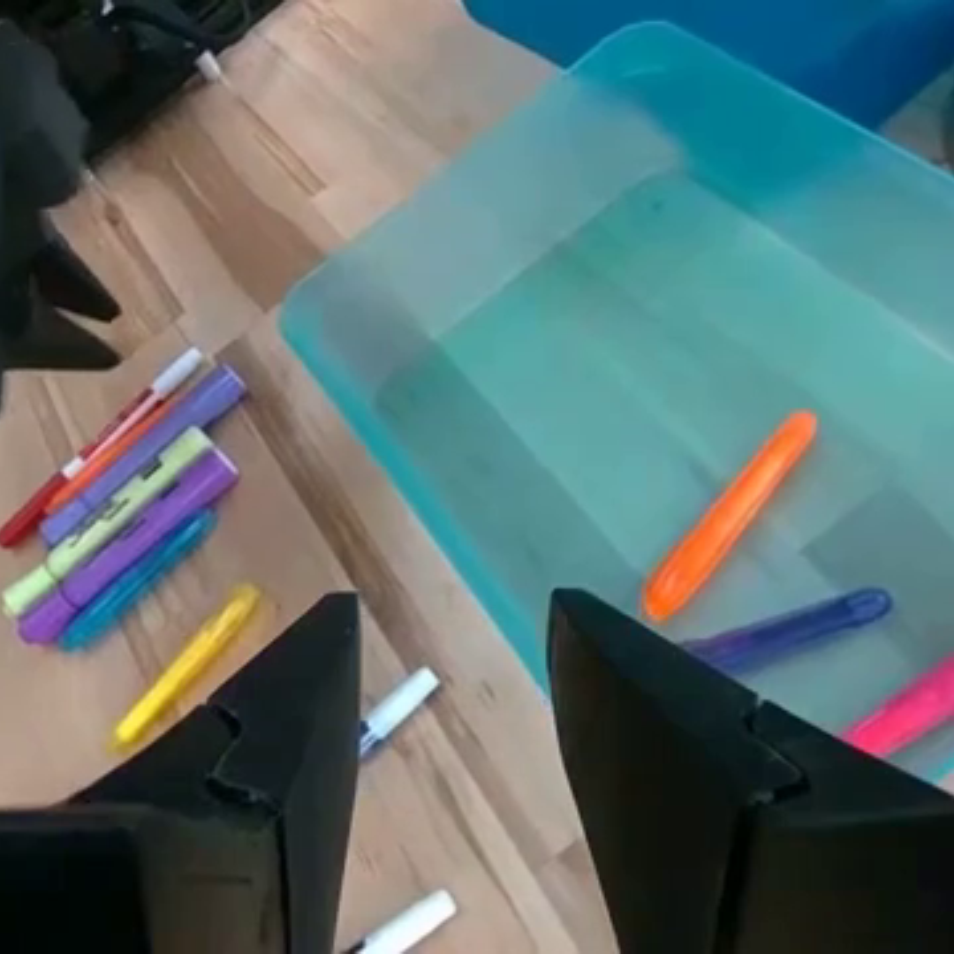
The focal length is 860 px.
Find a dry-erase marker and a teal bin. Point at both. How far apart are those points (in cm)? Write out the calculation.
Dry-erase marker: at (221, 626), depth ≈ 34.7 cm
Teal bin: at (679, 266), depth ≈ 34.5 cm
Offset across the image ≈ 23.5 cm
Depth offset = 34.7 - 34.5 = 0.2 cm
Total distance = √(offset across the image² + depth offset²) = √(23.5² + 0.2²) = 23.5 cm
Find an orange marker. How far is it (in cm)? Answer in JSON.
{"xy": [692, 560], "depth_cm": 28.5}
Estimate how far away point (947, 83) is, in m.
0.334
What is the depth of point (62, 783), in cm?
35.4
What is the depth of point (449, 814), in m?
0.288
